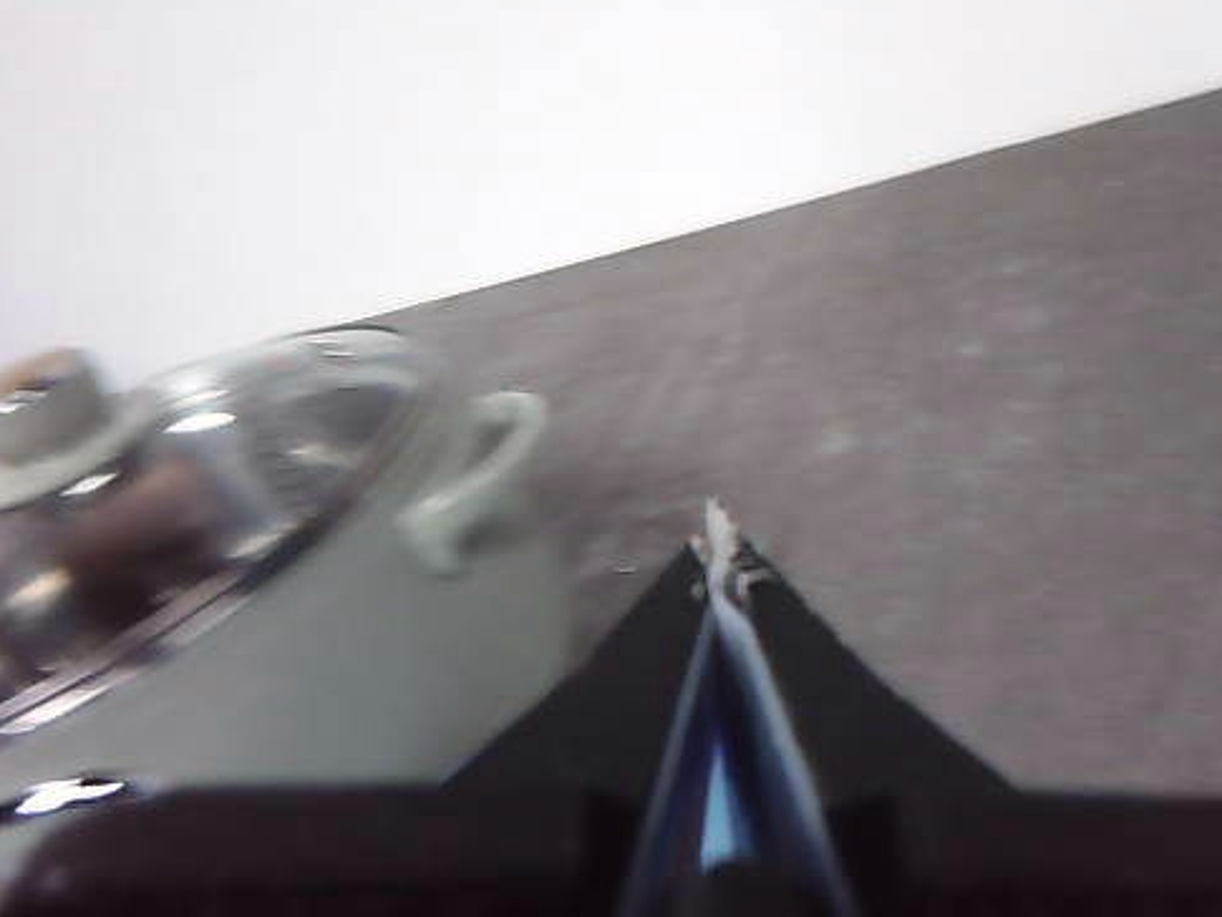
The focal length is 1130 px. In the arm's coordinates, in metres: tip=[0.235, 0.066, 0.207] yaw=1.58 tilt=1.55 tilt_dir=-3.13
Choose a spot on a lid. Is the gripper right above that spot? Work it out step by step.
Lid: pixel (137, 510)
Going straight down, the gripper lands: below the picture
Gap right in the picture: about -0.227 m
Gap up in the picture: about 0.226 m
Picture right, in the arm's axes = (cos(yaw), sin(yaw)) = (cos(1.58), sin(1.58)) = (-0.009, 1.000)
Picture up, in the arm's axes = (-sin(yaw), cos(yaw)) = (-1.000, -0.009)
Move = gap right * picture right + gap up * picture up = -0.227 * (-0.009, 1.000) + 0.226 * (-1.000, -0.009) = (-0.224, -0.229) m
Target = tip + move = (0.235, 0.066) + (-0.224, -0.229) = (0.011, -0.163) m
Distance to move = sqrt((-0.224)^2 + (-0.229)^2) = 0.320 m
Lined up (within 0.02 m)? 0.320 >= 0.02, so no
